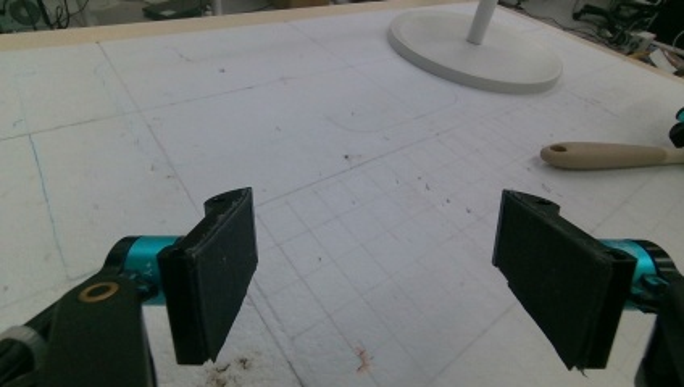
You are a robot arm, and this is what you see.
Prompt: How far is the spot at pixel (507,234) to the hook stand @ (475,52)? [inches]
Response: Approx. 14.2 inches.

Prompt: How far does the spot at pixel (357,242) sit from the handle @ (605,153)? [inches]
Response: Approx. 8.8 inches.

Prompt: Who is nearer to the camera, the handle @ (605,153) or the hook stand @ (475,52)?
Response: The handle.

